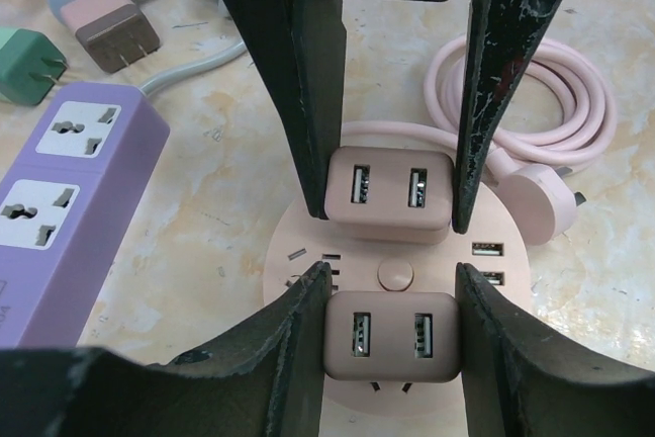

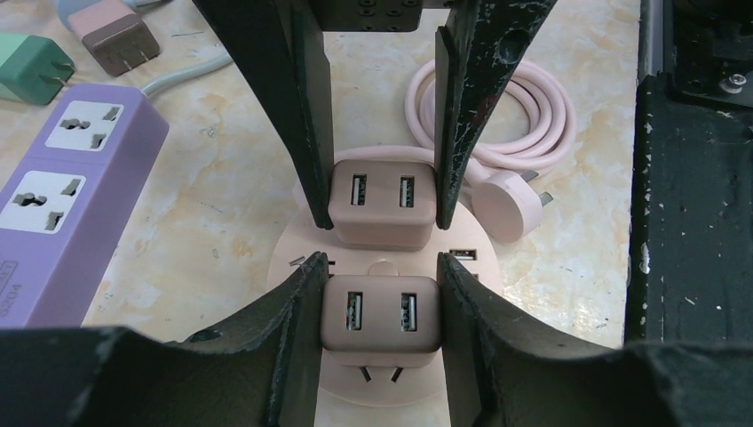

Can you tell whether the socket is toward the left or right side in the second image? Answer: left
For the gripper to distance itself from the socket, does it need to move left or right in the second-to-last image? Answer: right
